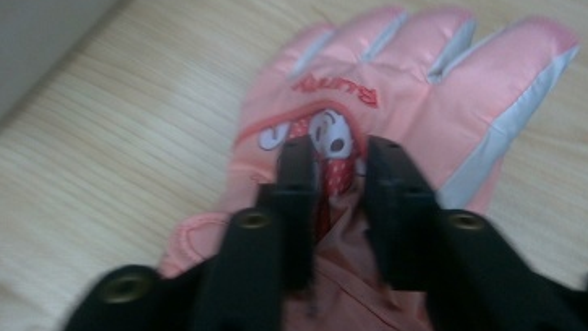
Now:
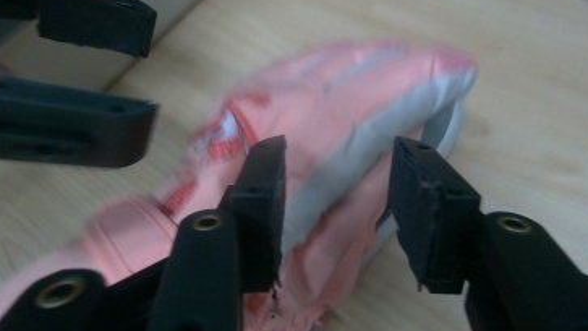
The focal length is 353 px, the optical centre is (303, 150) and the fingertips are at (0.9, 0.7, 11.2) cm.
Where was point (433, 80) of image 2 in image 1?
[552, 64]
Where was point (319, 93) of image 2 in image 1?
[426, 78]
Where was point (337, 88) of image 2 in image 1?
[448, 74]
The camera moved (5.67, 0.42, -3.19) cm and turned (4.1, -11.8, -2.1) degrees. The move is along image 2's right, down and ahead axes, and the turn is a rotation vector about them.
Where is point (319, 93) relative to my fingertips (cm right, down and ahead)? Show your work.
Same point in image 1: (426, 78)
Lens distortion: small
Without the rotation = (426, 78) rotated by (-4.1, 11.8, 2.1) degrees = (515, 104)
Parallax in x = 515 - 319 = 196 px
Pixels from centre = 515 - 303 = 212 px
Depth = (focal length · move right - pixels from centre · move ahead) / parallax = (353 · 5.67 - 212 · (-3.19)) / 196 = (2001.51 - (-676.28)) / 196 = 2677.79 / 196 = 13.7 cm
Right of the camera = (x - centre x) · depth / focal length = (319 - 303) · 13.7 / 353 = 0.6 cm
Down from the camera = (y - centre y) · depth / focal length = (93 - 150) · 13.7 / 353 = -2.2 cm
From the fingertips = (right, down, depth) - fingertips = (0.6, -2.2, 13.7) - (0.9, 0.7, 11.2) = (-0.3, -2.9, 2.5) cm
Would closing now pinch that exact spot? no
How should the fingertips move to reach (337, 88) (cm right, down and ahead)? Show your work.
Same point in image 1: (448, 74)
Lens distortion: small
Without the rotation = (448, 74) rotated by (-4.1, 11.8, 2.1) degrees = (542, 100)
Parallax in x = 542 - 337 = 205 px
Pixels from centre = 542 - 303 = 239 px
Depth = (focal length · move right - pixels from centre · move ahead) / parallax = (353 · 5.67 - 239 · (-3.19)) / 205 = (2001.51 - (-762.41)) / 205 = 2763.92 / 205 = 13.5 cm
Right of the camera = (x - centre x) · depth / focal length = (337 - 303) · 13.5 / 353 = 1.3 cm
Down from the camera = (y - centre y) · depth / focal length = (88 - 150) · 13.5 / 353 = -2.4 cm
From the fingertips = (right, down, depth) - fingertips = (1.3, -2.4, 13.5) - (0.9, 0.7, 11.2) = (0.4, -3.1, 2.3) cm
Would closing now pinch that exact spot? no
